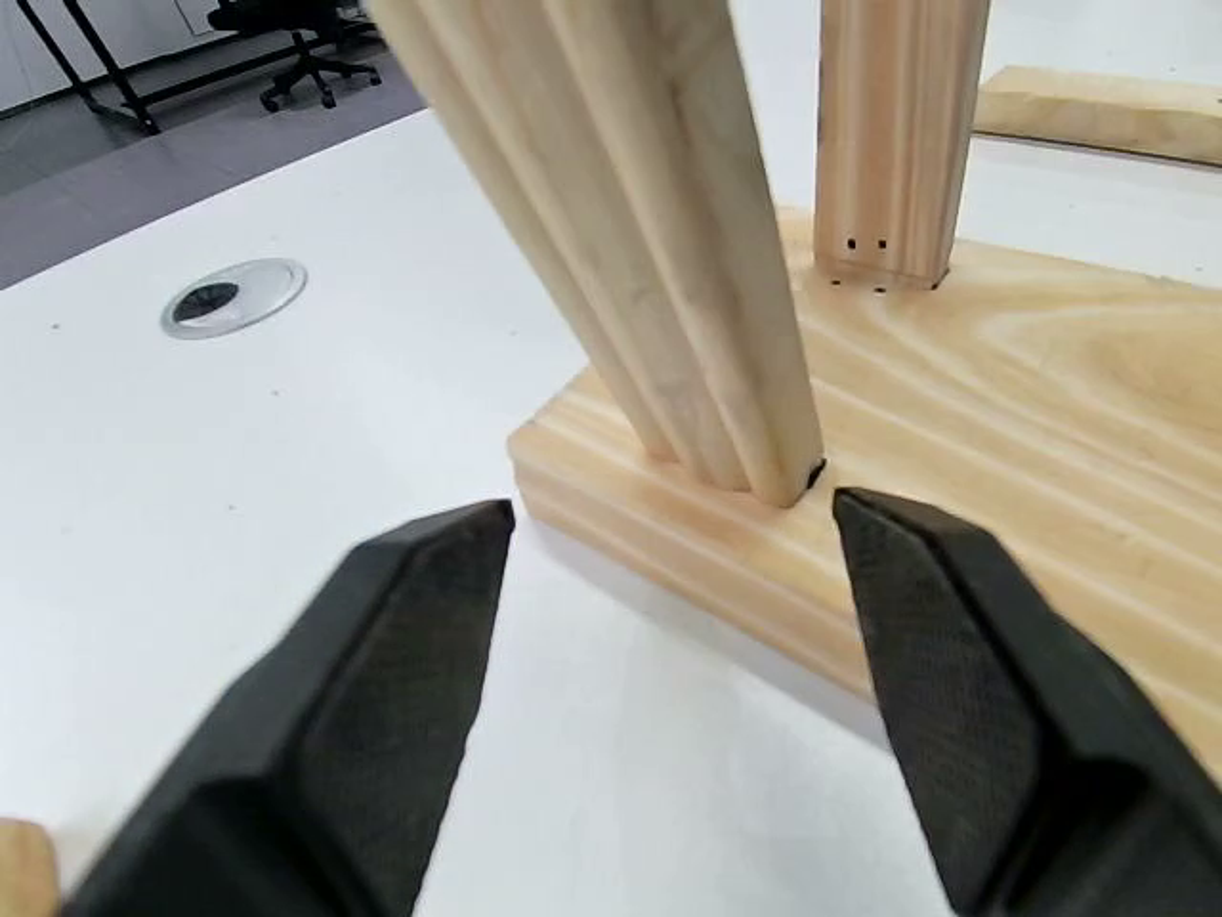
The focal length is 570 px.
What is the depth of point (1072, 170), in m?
0.267
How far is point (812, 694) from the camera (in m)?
0.124
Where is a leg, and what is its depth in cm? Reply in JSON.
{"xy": [600, 123], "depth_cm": 7.1}
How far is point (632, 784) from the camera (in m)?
0.117
